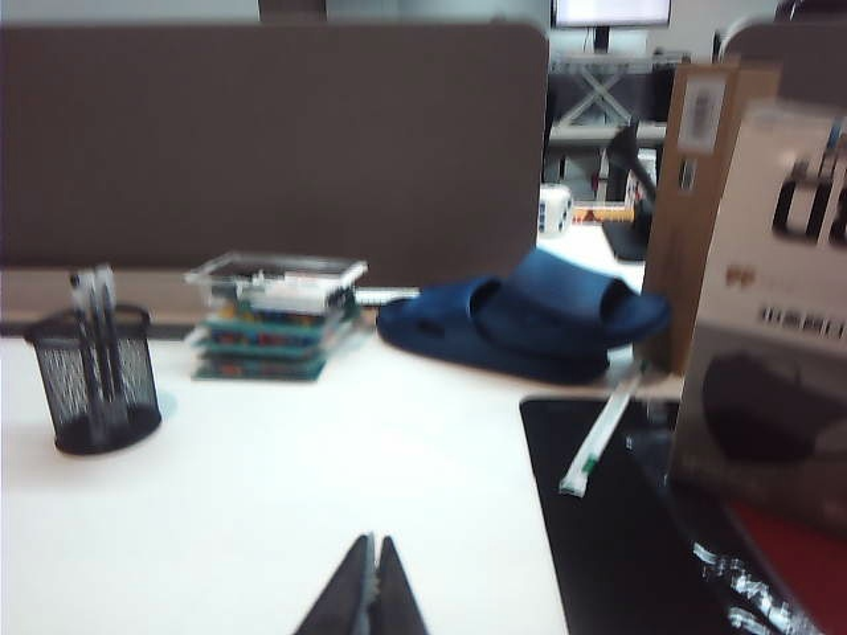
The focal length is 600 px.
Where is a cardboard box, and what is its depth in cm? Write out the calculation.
Pixel: (760, 437)
Endpoints: (758, 106), (758, 503)
Size in the image = 503 − 106 = 397 px
Physical size ≈ 26.0 cm
Distance = focal length × physical size / size in the image = 600 × 26.0 / 397 = 39.3 cm
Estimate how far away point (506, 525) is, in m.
0.415
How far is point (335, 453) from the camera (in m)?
0.496
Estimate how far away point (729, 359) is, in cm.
39.8
